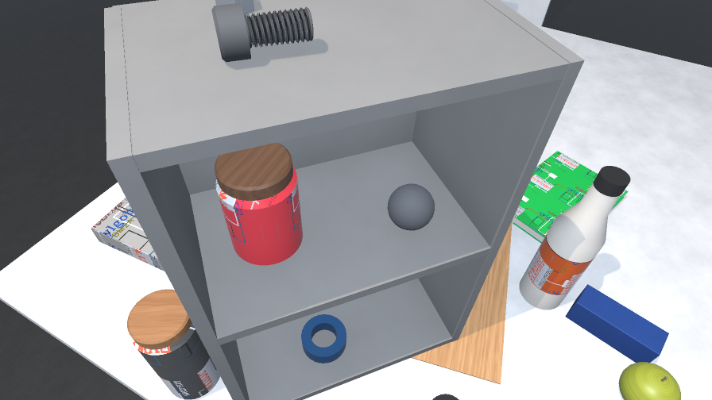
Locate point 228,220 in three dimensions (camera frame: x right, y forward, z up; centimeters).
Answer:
(-10.5, 35.8, -1.7)

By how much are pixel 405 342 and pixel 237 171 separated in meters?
0.338

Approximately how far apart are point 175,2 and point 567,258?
485 mm

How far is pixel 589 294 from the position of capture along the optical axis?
0.577 meters

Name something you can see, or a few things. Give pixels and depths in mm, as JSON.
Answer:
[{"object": "bolt", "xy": [258, 29], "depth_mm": 253}, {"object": "ball", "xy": [411, 206], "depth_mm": 397}, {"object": "jar", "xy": [261, 202], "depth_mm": 334}]

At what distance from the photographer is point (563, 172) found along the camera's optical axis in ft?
2.533

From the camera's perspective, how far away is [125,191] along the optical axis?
21.7 centimetres

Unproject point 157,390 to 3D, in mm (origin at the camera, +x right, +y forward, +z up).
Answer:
(-236, 518, -227)

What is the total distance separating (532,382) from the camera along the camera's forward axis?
53.7cm

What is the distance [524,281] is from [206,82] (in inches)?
20.36

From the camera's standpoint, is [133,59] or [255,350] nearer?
[133,59]

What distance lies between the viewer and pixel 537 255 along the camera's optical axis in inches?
22.44

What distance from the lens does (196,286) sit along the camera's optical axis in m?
0.309

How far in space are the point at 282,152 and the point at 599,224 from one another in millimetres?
365

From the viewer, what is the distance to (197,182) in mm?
445

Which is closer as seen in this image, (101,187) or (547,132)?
(547,132)

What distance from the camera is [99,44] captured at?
2409 mm

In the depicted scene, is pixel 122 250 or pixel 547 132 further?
pixel 122 250
